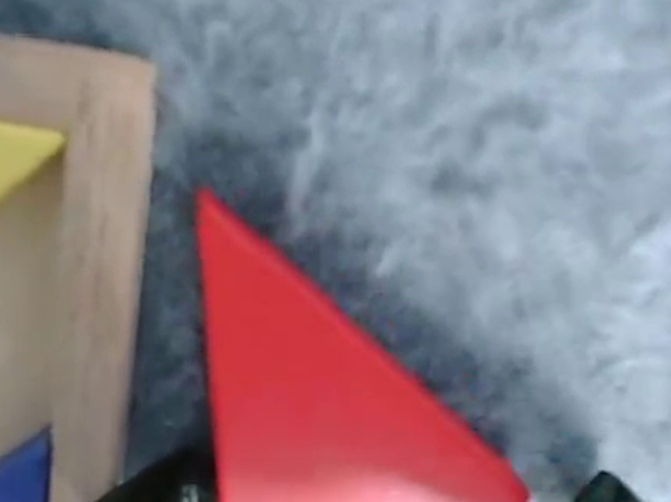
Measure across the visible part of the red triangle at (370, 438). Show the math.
True size ≈ 3.9 cm
Endpoints: (214, 449), (473, 431)
Size in the image = √((473 - 214)² + (449 - 431)²) = 260 px
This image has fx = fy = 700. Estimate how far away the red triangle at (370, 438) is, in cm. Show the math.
Depth = focal length · true size / size in the image = 700 · 3.9 / 260 = 10.5 cm
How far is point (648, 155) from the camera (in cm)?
9.8
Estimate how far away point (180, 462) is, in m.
0.11
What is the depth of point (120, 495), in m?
0.10
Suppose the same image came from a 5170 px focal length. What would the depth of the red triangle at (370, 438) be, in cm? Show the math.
Depth = focal length · true size / size in the image = 5170 · 3.9 / 260 = 77.5 cm
